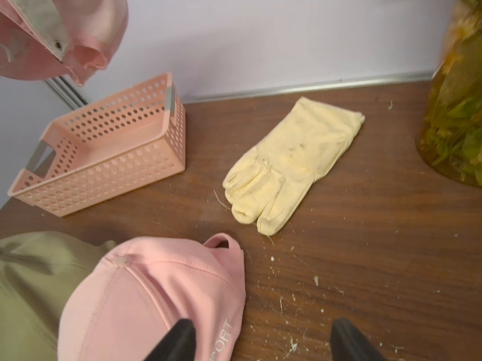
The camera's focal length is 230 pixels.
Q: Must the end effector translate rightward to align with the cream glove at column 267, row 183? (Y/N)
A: Y
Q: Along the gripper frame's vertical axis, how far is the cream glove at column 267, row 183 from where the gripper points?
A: 47 millimetres down
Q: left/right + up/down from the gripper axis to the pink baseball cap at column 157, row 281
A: 88 millimetres to the left; 71 millimetres down
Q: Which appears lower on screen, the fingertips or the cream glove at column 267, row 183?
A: the fingertips
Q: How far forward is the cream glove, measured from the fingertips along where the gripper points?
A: 259 millimetres
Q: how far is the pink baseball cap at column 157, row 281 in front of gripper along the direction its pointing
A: 95 millimetres
